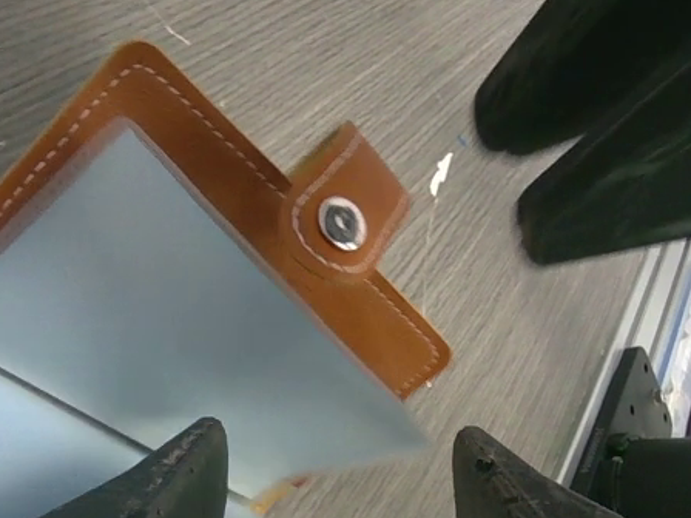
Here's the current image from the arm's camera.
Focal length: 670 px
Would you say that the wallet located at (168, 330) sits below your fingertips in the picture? No.
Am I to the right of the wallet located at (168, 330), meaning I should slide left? yes
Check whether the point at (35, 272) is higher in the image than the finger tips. Yes.
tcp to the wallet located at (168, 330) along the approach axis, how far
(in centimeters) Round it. That'd be 1 centimeter.
